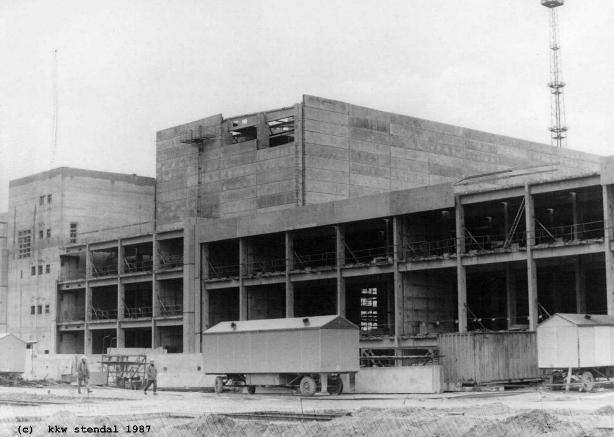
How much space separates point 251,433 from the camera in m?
19.4

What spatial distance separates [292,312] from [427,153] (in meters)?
25.6

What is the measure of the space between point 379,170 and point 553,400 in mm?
45827

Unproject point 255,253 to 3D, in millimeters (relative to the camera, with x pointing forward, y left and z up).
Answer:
(63844, 3944, -2694)

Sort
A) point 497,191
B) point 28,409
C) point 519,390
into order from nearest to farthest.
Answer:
point 28,409 → point 519,390 → point 497,191

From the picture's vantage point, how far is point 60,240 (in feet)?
261

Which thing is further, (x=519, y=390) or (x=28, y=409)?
(x=519, y=390)

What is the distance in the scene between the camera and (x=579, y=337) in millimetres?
33750

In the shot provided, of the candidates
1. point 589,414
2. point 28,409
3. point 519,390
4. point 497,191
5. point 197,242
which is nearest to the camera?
point 589,414

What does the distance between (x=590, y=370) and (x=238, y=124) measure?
46.6m

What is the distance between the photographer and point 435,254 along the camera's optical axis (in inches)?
2270

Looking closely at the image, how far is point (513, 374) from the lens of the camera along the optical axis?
128 ft

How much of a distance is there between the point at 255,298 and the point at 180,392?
2280 cm

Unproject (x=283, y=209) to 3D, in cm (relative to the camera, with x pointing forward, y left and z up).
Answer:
(5906, 165, 62)

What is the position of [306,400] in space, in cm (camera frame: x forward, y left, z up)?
(3203, 1, -704)

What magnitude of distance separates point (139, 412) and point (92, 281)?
171 feet

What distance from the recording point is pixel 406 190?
171 ft

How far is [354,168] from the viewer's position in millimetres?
71375

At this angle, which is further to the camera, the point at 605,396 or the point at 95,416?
the point at 605,396

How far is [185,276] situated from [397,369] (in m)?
30.8

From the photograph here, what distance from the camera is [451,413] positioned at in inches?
919

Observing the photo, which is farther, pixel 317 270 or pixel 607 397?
pixel 317 270

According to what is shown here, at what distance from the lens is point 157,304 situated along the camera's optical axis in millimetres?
68875
